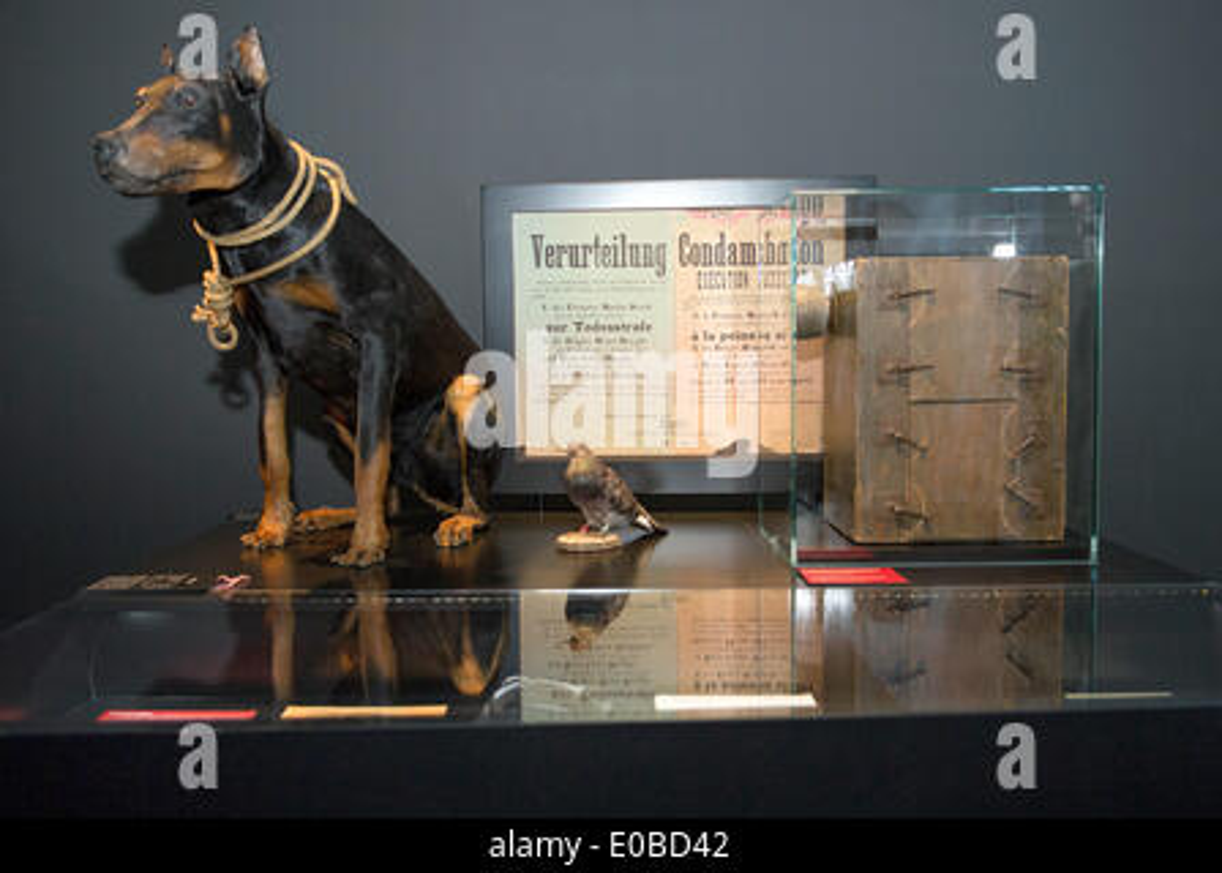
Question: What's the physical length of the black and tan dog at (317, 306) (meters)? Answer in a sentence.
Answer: At full length, the black and tan dog at (317, 306) measures close to 0.82 meters.

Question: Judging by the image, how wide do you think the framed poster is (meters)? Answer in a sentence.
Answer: The real-world width of the framed poster is close to 0.61 meters.

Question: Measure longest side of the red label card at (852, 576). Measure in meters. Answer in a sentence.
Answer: The maximum extent of the red label card at (852, 576) is roughly 0.15 meters.

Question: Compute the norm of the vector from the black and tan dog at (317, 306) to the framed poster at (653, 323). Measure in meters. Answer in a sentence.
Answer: As the crow flies, the black and tan dog at (317, 306) to the framed poster at (653, 323) is 0.64 meters.

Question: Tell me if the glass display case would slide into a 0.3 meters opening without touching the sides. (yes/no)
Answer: no

